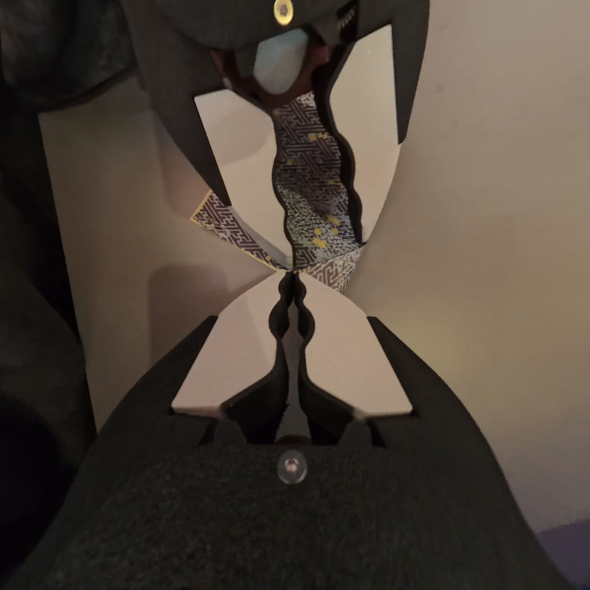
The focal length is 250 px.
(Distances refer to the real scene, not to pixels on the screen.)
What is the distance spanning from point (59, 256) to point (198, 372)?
0.17 metres

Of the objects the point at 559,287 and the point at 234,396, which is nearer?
the point at 234,396

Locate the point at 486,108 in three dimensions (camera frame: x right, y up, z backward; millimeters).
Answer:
(128, 124, -165)

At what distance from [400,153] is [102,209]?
207mm

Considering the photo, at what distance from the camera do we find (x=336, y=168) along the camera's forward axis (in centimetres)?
16.6

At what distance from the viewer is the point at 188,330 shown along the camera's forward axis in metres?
0.16

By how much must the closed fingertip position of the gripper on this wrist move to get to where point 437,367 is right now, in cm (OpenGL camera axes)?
(8.7, -5.5, -0.8)

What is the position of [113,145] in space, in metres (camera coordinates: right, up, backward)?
(-0.129, 0.106, -0.176)

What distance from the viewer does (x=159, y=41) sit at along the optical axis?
0.08 meters

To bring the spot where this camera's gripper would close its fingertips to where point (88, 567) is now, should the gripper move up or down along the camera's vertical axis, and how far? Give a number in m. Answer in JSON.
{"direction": "down", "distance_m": 0.052}

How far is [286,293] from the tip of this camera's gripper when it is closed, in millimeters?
28

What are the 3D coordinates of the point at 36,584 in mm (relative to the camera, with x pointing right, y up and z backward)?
(-40, -45, -38)

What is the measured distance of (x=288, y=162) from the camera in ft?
0.55

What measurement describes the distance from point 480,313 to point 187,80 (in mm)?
185

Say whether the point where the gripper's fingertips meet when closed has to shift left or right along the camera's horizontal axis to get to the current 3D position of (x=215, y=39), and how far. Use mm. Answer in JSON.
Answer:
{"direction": "left", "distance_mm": 24}

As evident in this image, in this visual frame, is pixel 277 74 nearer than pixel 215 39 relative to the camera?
No

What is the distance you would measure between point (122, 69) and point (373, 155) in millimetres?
199

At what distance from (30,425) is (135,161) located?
0.582 ft

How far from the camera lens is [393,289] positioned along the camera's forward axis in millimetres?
157

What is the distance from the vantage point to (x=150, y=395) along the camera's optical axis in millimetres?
66

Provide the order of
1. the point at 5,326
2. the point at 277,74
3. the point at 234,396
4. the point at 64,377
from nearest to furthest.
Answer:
the point at 234,396 < the point at 277,74 < the point at 5,326 < the point at 64,377

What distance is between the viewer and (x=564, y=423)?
0.469 feet

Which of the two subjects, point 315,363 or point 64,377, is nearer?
point 315,363

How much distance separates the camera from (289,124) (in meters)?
0.17

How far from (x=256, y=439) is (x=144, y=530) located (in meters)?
0.12

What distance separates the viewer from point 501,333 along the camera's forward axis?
0.15 m

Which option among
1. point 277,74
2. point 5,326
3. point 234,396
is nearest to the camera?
point 234,396
